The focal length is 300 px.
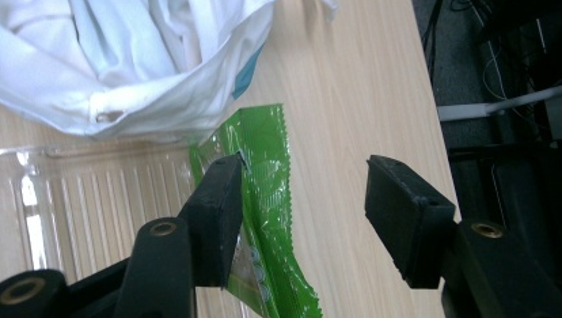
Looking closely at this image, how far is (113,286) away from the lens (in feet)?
0.208

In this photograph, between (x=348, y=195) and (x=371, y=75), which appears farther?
(x=371, y=75)

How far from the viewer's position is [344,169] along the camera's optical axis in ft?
1.107

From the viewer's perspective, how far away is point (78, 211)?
23.0 cm

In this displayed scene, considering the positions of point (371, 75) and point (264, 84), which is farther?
point (371, 75)

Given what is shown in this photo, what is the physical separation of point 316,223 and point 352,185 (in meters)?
0.063

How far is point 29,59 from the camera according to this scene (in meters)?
0.211

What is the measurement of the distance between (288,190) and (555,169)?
1.068m

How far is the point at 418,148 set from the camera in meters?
0.390

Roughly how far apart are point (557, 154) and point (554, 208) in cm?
16.3

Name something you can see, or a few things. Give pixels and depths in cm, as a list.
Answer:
- packet (266, 193): 14.4 cm

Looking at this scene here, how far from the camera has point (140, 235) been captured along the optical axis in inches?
2.52

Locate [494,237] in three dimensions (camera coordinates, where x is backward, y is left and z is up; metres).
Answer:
(-0.064, -0.047, -0.017)

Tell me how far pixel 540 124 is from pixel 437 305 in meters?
1.520

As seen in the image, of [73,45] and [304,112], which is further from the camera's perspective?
[304,112]

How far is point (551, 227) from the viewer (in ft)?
2.707

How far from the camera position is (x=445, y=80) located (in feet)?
4.422

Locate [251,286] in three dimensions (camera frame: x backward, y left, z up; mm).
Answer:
(-158, 16, -68)
